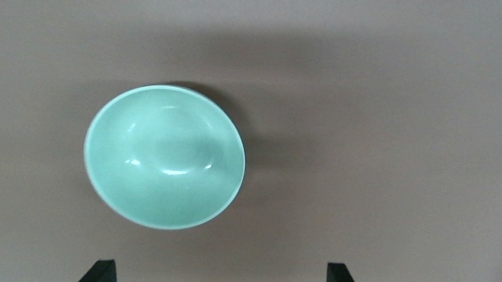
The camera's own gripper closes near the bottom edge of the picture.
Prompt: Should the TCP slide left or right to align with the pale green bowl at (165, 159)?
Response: left

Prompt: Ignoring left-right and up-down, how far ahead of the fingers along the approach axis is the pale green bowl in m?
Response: 0.193

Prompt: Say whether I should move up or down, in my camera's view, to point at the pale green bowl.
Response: up

